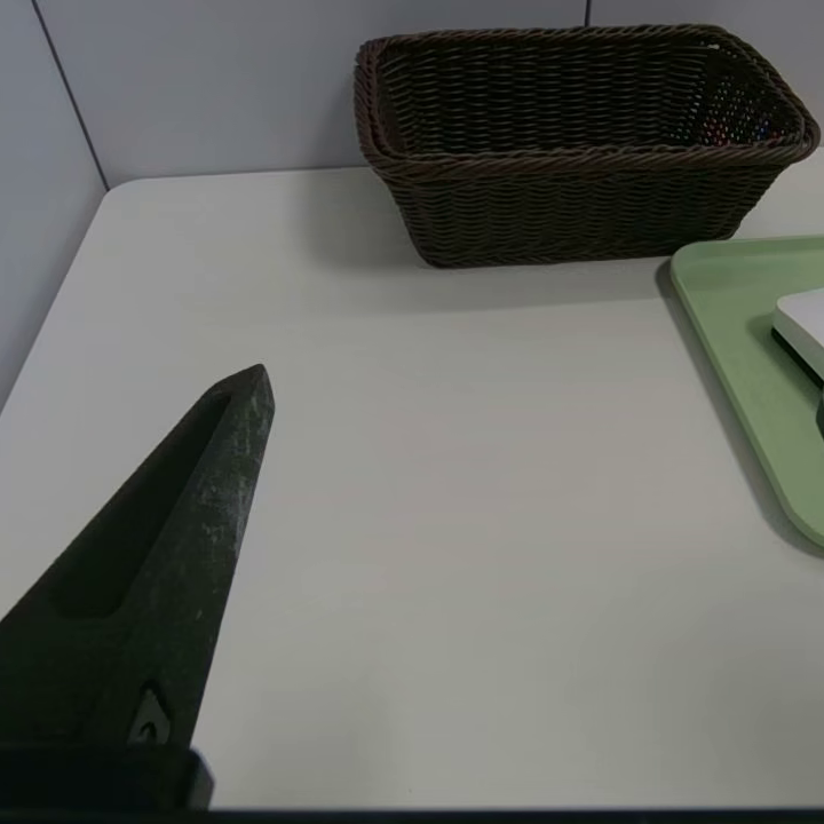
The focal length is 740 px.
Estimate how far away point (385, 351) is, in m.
0.469
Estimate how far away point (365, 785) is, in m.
0.288
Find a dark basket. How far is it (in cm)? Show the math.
Location: (638, 169)
Endpoints: (363, 152), (818, 133)
Span in the image = √((818 - 363)² + (152 - 133)²) = 455 px
Actual span ≈ 28.8 cm
Depth = focal length × actual span / span in the image = 740 × 28.8 / 455 = 46.8 cm
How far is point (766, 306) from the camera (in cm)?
49.8
